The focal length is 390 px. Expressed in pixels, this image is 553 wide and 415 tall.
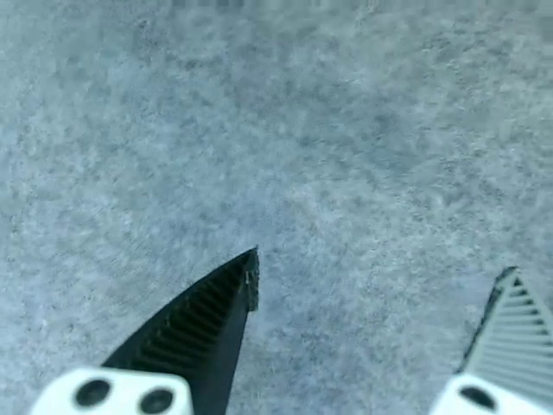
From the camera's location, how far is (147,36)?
166 mm

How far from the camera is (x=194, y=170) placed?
0.169 metres

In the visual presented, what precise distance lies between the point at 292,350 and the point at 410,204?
79 mm

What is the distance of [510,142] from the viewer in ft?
0.472

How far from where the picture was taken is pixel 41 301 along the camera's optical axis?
0.622 feet

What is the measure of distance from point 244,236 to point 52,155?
0.097 m

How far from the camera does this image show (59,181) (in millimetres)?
180

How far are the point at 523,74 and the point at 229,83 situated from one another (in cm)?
11.0

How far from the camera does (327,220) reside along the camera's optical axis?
16.1 cm

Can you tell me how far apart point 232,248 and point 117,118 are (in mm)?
76

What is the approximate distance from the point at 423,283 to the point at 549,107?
0.256 ft

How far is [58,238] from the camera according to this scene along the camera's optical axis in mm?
184

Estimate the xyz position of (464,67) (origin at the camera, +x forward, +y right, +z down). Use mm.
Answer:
(143, 69, -52)

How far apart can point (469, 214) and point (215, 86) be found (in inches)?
4.45

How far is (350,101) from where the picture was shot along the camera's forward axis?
154 millimetres

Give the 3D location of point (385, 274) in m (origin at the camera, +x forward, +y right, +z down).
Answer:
(0.159, 0.045, 0.026)

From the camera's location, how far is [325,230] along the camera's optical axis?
6.36 inches

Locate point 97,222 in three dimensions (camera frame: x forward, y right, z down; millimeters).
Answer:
(179, -81, 6)
